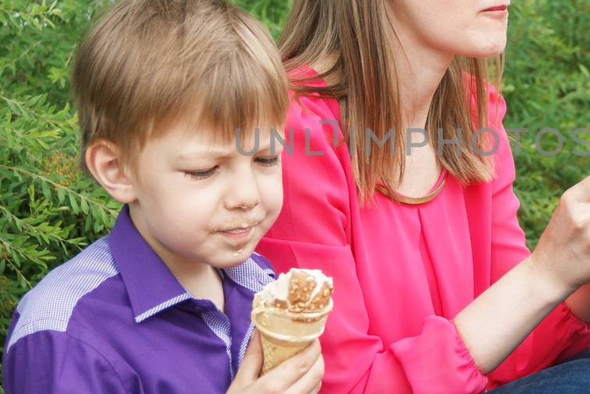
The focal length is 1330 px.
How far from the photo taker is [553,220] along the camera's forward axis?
2.36 metres

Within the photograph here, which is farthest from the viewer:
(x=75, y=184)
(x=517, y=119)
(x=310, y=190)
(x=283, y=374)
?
(x=517, y=119)

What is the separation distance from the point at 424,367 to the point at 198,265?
0.47 m

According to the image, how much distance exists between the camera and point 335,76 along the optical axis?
95.4 inches

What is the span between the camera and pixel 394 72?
241 centimetres

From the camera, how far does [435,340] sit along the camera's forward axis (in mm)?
2296

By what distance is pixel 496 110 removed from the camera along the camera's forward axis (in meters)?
2.80

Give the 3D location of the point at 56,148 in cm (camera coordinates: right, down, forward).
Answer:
(-51, -11, 294)

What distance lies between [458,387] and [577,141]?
2.48 meters

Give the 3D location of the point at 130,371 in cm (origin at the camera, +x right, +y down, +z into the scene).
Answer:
(-23, 24, 190)

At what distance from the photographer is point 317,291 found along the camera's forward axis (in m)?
1.79

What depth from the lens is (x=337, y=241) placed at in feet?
7.59

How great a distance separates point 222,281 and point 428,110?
2.15 feet

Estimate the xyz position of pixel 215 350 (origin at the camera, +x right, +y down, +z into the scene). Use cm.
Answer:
(-12, 23, 204)

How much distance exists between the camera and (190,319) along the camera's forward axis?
2031 mm

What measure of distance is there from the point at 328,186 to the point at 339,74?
9.7 inches

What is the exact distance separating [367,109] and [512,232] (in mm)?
527

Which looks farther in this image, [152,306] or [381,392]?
[381,392]

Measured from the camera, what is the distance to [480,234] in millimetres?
2663

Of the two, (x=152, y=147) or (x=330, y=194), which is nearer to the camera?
(x=152, y=147)

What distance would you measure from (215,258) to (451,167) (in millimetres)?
741

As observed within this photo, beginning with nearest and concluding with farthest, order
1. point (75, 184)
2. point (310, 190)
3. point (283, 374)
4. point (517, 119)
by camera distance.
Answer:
point (283, 374) < point (310, 190) < point (75, 184) < point (517, 119)

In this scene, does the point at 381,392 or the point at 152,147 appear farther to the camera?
the point at 381,392
